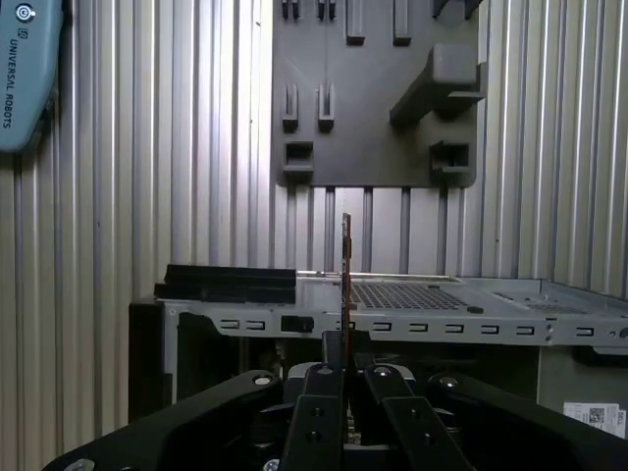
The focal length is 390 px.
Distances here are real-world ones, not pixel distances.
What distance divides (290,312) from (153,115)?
0.273 metres

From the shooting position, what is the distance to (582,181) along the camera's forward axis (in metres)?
0.400

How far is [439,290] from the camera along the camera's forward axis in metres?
0.319

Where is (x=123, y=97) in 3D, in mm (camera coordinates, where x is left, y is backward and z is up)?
(191, -384, 142)

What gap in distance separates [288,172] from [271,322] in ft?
0.549

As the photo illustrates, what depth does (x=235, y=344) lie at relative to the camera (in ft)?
1.263

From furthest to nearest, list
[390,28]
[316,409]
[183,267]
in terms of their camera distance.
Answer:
[390,28], [183,267], [316,409]

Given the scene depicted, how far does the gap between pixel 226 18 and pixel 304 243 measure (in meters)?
0.239

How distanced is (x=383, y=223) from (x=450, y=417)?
301mm

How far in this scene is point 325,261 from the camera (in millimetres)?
399

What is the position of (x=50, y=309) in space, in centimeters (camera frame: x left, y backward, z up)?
(27.2, -39.5, -7.2)

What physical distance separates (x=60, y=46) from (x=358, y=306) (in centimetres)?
38.7

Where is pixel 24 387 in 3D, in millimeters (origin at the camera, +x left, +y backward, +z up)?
(303, -399, -154)

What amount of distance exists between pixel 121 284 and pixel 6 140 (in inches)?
6.44

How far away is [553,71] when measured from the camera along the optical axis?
1.298ft

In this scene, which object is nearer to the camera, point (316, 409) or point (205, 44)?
point (316, 409)

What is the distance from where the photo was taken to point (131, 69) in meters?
0.382

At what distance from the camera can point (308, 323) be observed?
0.231m

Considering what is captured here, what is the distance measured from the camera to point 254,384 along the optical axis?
0.358 feet

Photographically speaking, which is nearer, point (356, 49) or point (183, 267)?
point (183, 267)

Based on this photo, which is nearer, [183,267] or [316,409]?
[316,409]

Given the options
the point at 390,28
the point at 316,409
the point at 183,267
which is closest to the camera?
the point at 316,409

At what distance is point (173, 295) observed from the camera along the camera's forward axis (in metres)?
0.242
